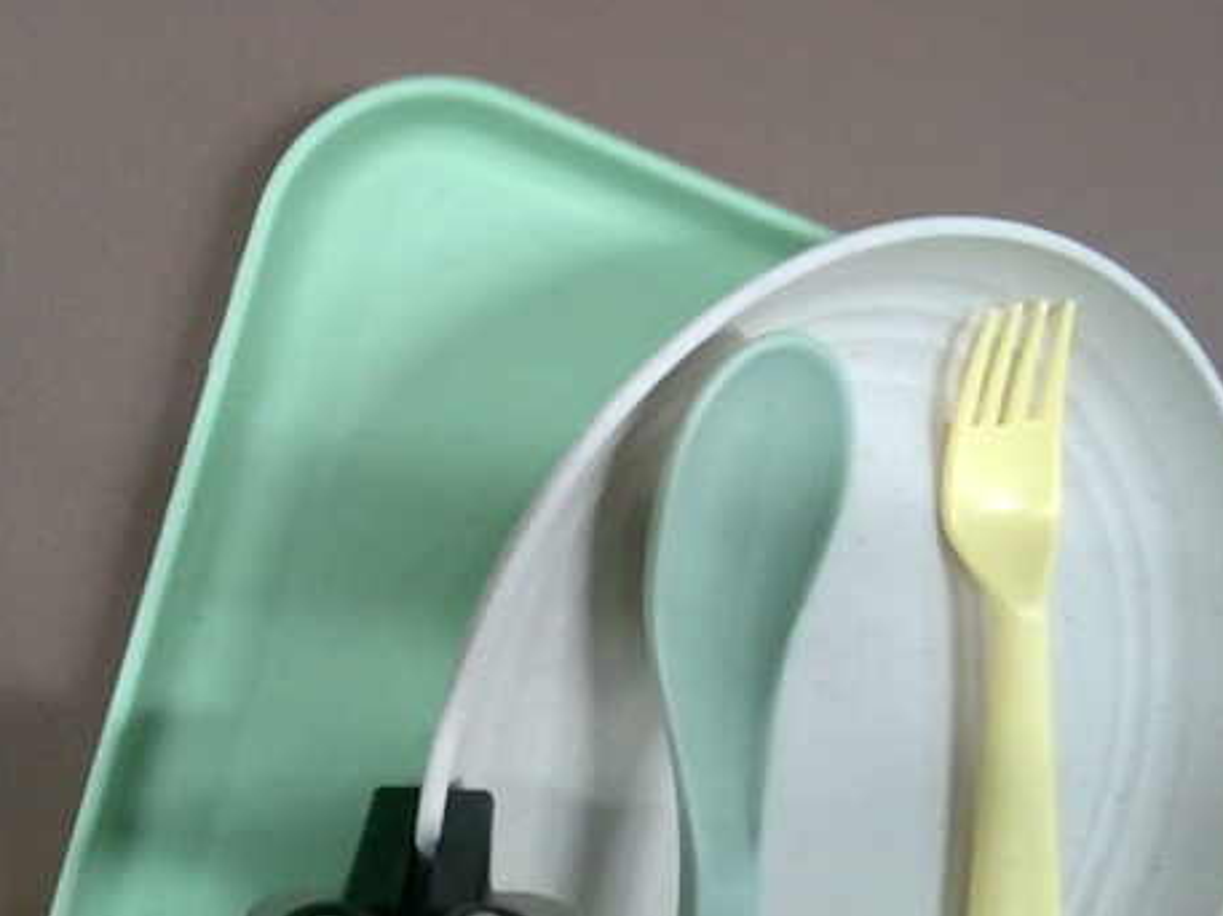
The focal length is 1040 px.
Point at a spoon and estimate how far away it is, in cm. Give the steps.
Location: (758, 472)
Edges: (682, 838), (781, 334)
Apparent size = √((781 - 682)² + (838 - 334)²) = 514 px
Actual size ≈ 8.2 cm
Distance from the camera = focal length · actual size / apparent size = 1040 · 8.2 / 514 = 16.6 cm
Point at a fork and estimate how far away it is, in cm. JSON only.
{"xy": [1007, 421], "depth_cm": 18.1}
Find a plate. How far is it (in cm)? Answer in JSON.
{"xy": [1162, 587], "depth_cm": 19.9}
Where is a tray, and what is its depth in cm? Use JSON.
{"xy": [400, 373], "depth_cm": 18.6}
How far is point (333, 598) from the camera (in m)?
0.186
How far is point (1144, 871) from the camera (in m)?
0.206
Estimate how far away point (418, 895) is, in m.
0.139
